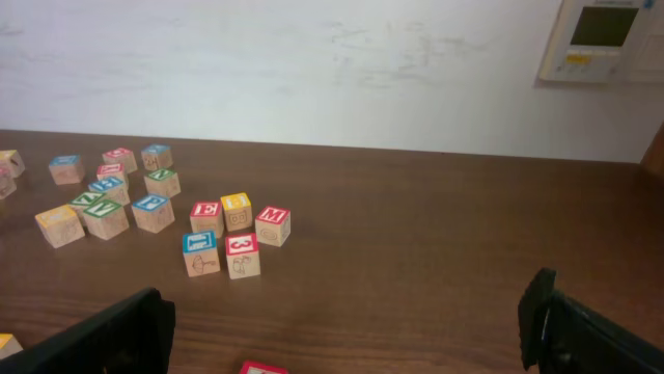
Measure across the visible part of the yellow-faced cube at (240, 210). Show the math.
True size ≈ 2.9 cm
Opposite edges: (225, 214), (250, 208)
Size in the image = √((250 − 225)² + (214 − 208)²) = 26 px
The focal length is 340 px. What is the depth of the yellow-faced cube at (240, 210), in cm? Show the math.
Depth = focal length × true size / size in the image = 340 × 2.9 / 26 = 37.9 cm
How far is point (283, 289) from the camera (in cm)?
32.1
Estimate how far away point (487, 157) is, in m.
0.618
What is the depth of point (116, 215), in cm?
37.3
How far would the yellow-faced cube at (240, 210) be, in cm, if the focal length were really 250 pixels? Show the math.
Depth = focal length × true size / size in the image = 250 × 2.9 / 26 = 27.9 cm
